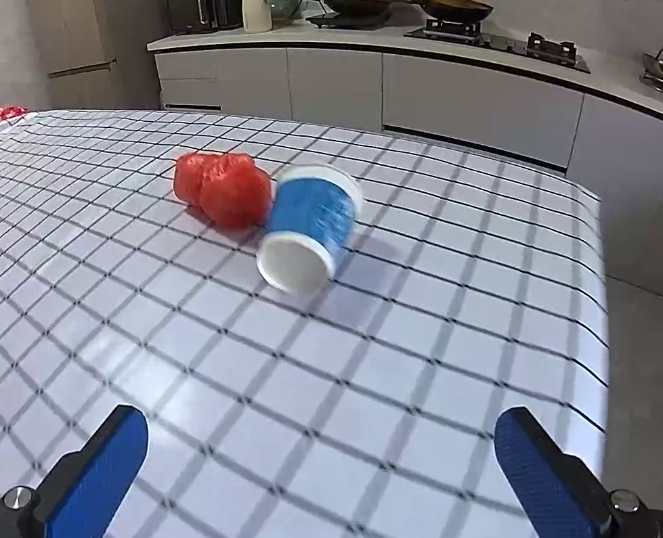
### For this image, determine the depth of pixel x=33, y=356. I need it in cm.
25.6 centimetres

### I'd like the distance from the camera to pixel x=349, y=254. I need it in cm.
32.7 centimetres

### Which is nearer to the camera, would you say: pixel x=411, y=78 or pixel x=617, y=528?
Pixel x=617, y=528

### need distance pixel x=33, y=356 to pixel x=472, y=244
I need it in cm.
36.7 centimetres

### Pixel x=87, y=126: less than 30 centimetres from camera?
No

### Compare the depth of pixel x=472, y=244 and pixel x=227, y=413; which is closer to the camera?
Pixel x=227, y=413

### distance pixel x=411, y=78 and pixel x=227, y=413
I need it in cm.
148.5 centimetres

